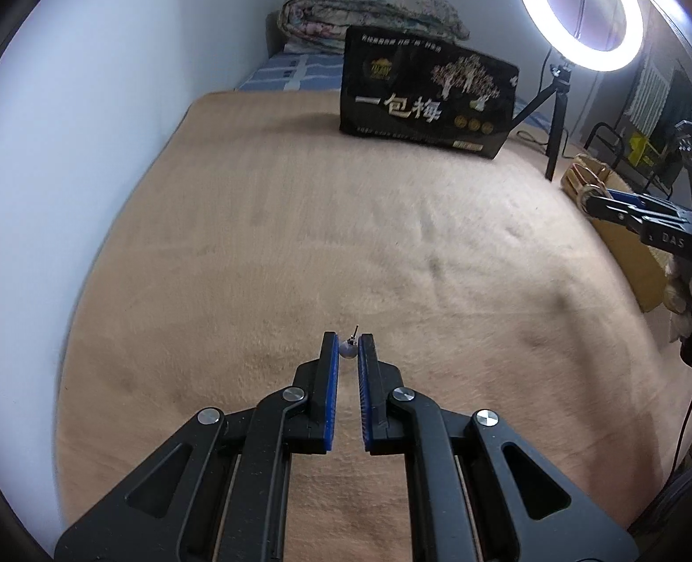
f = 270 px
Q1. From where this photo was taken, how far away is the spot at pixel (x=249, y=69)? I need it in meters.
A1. 0.583 m

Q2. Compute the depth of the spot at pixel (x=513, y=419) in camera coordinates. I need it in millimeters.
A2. 145 mm

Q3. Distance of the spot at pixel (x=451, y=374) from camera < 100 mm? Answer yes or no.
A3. no

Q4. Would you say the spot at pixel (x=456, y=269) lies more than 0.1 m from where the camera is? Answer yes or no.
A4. yes

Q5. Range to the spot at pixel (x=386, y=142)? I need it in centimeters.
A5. 31.8 cm

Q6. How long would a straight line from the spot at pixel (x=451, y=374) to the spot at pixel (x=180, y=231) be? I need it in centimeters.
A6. 24.6 cm

